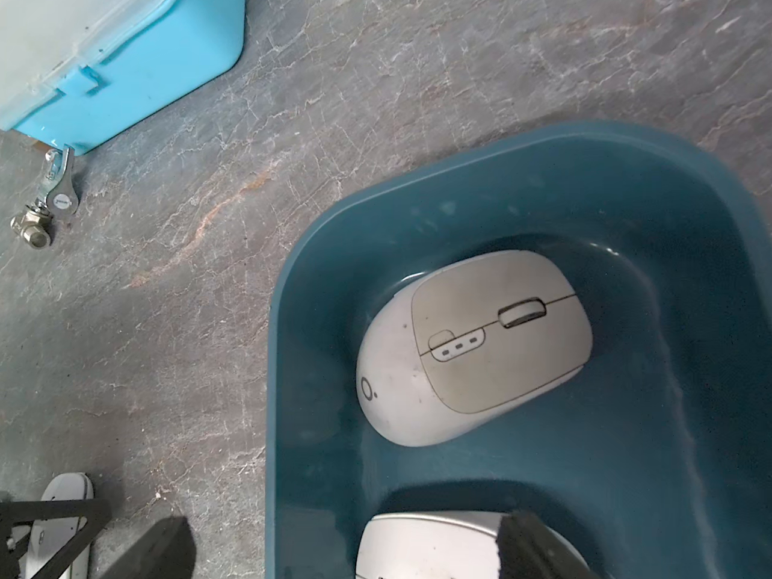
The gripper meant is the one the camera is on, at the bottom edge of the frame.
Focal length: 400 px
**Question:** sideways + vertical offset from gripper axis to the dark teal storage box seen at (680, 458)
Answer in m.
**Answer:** 0.123 m to the right / 0.023 m down

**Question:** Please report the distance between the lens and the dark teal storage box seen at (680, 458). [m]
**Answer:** about 0.149 m

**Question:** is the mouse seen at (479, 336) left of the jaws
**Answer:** no

